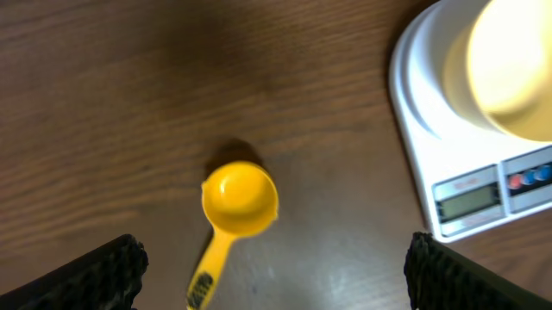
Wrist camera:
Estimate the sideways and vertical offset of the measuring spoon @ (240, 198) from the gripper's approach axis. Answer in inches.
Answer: left: 1.4, down: 3.3
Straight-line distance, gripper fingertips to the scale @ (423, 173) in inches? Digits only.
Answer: 8.4
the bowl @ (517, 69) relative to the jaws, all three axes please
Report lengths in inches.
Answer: right: 8.2, up: 1.3, forward: 7.0
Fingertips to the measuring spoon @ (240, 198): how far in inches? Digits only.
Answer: 6.9
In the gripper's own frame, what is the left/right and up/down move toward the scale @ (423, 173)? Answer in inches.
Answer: right: 5.3, down: 2.3
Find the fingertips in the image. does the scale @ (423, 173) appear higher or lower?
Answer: higher
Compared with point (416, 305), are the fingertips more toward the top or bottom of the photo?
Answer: top
